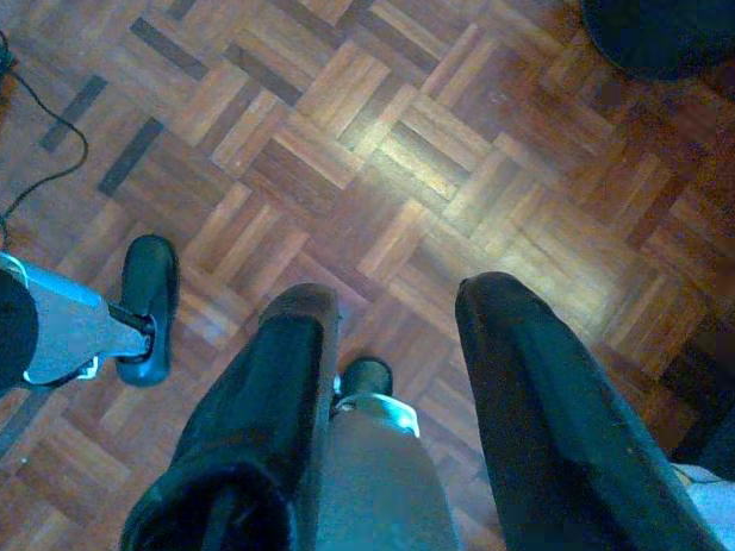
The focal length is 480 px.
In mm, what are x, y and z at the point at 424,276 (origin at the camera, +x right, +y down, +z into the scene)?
(81, 2, 685)

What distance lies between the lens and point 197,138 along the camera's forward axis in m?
0.69

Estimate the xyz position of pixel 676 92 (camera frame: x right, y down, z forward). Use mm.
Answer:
(451, -268, 695)

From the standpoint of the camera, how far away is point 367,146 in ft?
2.25

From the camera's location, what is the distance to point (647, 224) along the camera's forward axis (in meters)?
0.69

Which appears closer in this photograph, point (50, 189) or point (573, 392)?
point (573, 392)

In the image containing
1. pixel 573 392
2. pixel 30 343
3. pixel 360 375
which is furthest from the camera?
pixel 360 375

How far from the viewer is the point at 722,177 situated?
0.69 metres

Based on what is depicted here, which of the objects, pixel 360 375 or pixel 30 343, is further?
pixel 360 375

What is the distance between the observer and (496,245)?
686 mm

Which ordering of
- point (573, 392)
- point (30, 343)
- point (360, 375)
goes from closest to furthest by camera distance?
point (573, 392) < point (30, 343) < point (360, 375)

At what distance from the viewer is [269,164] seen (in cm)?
68.7

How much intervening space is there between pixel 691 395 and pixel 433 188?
0.47 meters

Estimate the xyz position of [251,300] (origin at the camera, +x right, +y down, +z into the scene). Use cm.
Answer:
(-16.3, 3.5, 68.6)

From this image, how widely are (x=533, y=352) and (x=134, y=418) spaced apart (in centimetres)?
73.4

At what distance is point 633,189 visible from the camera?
0.69 m

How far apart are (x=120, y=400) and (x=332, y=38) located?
0.59m

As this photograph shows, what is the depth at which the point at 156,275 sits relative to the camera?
25.60 inches

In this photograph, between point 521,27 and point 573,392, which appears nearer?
point 573,392

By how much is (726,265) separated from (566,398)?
0.80m

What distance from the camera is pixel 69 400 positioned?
684 mm

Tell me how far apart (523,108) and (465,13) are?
158 millimetres

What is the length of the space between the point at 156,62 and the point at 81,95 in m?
0.12
